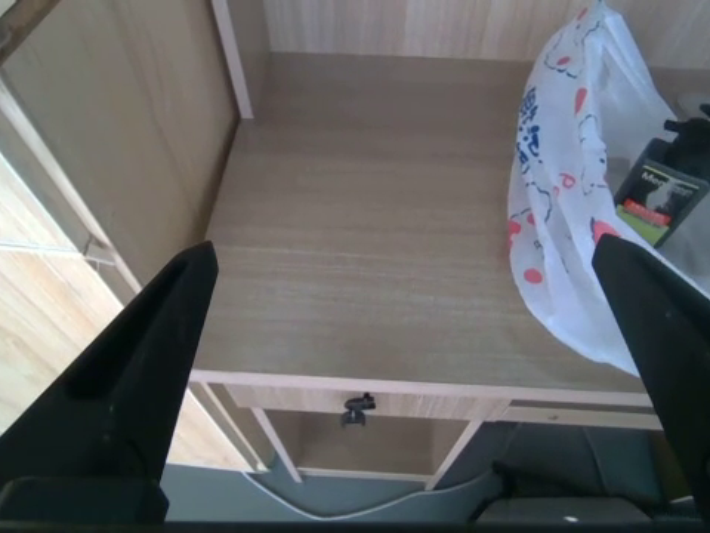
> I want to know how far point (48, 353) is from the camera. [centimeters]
Looks like 52cm.
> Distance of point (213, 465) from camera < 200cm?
yes
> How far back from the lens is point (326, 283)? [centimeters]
The camera is 46cm from point (326, 283).
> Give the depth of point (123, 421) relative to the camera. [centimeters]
8cm.
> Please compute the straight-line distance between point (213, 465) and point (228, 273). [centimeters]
~63cm
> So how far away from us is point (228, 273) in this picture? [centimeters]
Close to 47cm.
